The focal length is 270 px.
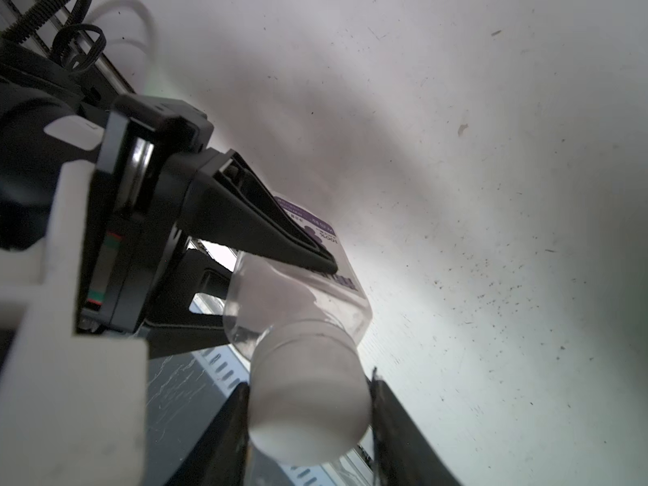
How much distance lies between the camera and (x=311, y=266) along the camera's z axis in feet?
0.447

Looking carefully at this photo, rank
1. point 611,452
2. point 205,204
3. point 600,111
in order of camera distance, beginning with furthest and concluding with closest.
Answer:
point 611,452, point 600,111, point 205,204

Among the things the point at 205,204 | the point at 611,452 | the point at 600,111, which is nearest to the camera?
the point at 205,204

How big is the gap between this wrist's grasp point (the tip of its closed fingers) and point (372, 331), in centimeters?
19.8

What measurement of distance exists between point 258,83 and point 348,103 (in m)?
0.093

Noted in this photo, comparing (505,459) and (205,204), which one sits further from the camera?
(505,459)

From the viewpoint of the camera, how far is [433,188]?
0.864 ft

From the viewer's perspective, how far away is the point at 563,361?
267 mm

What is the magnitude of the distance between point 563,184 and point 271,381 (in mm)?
298

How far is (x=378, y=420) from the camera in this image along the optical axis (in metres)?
0.086

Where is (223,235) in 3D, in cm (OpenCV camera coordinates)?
(-4.4, -0.3, 11.7)

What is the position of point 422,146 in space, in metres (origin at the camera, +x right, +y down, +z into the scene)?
(0.092, -0.085, 0.261)

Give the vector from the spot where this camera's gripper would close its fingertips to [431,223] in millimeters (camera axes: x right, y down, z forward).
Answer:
(106, -67, 171)

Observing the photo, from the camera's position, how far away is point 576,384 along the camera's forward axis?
26.8 centimetres

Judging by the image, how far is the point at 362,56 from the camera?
10.17 inches

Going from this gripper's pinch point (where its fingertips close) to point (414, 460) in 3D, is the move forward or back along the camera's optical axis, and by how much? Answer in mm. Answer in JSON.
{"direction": "back", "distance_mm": 32}

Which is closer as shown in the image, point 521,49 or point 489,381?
point 521,49

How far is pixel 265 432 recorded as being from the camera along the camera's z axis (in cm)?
8.1

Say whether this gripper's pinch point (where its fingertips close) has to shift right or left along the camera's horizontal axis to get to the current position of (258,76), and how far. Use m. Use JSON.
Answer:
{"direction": "left", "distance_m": 0.063}

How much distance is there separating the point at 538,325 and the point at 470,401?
3.69 inches

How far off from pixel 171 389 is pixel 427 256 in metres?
0.317

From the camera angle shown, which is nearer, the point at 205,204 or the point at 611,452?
the point at 205,204

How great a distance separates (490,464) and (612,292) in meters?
0.192

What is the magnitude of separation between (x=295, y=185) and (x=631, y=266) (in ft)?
1.016

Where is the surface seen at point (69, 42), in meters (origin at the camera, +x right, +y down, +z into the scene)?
(-0.274, -0.201, 0.277)

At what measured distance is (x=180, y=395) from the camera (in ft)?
1.019

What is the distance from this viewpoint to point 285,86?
0.880 ft
